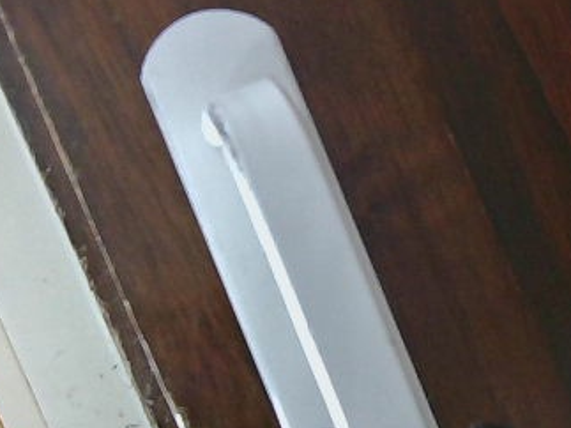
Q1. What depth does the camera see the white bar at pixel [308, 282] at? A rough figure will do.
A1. About 14 cm.

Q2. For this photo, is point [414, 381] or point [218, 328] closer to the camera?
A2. Point [414, 381].

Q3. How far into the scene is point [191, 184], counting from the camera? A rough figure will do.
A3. About 16 cm.

